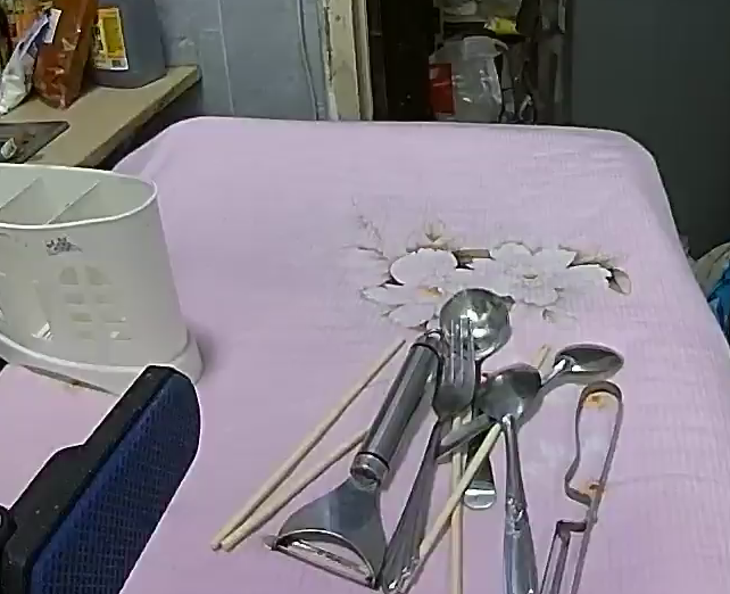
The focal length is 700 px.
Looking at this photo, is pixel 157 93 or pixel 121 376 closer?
pixel 121 376

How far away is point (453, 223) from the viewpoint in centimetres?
57.2

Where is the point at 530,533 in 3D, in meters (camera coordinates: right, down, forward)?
(0.075, 0.116, 0.319)

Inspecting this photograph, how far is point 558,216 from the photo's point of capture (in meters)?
0.559

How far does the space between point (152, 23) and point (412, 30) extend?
0.954m

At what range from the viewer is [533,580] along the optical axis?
11.68 inches

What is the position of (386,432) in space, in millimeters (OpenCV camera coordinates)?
(10, 72, 368)

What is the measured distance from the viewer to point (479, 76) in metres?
1.829

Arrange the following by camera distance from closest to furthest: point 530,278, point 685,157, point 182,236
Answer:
point 530,278, point 182,236, point 685,157

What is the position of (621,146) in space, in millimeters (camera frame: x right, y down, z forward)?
(252, -146, 645)

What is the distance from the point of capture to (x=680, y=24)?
1.156m

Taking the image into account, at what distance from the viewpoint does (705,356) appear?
0.401 m

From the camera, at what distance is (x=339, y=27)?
95.0cm

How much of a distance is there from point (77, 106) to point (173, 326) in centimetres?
63.1

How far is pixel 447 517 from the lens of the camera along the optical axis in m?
0.335

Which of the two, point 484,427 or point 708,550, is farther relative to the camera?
point 484,427

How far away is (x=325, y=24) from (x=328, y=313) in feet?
1.985

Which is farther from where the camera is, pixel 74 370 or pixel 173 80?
pixel 173 80

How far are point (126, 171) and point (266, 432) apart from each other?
1.502 feet

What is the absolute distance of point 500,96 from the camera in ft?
6.064

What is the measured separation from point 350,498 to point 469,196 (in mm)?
338

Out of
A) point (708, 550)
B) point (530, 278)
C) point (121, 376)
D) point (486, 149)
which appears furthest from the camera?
point (486, 149)

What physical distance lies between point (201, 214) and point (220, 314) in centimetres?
13.7
